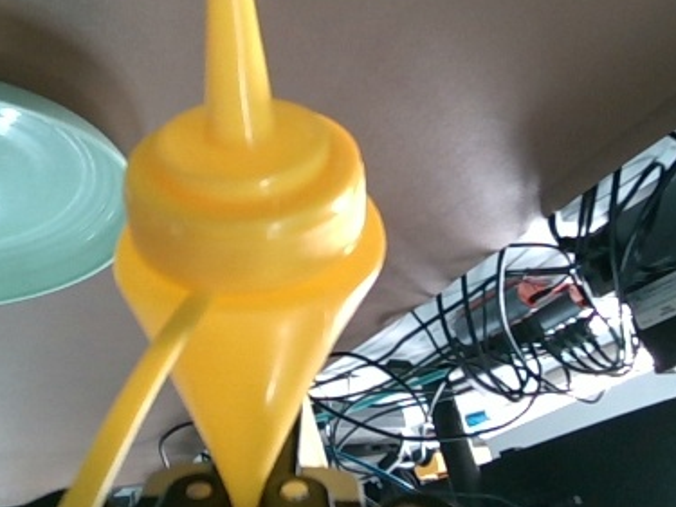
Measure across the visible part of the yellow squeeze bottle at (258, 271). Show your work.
Actual size ≈ 4.0 cm
Edges: (129, 220), (353, 309)
Size in pixels = √((353 − 129)² + (309 − 220)²) = 241 px
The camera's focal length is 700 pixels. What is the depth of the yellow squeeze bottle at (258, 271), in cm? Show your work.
Depth = focal length × actual size ÷ size in pixels = 700 × 4.0 ÷ 241 = 11.6 cm
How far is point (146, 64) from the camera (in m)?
0.31
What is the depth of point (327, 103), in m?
0.36
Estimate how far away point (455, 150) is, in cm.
43.4
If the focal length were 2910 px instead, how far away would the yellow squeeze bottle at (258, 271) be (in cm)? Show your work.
Depth = focal length × actual size ÷ size in pixels = 2910 × 4.0 ÷ 241 = 48.3 cm
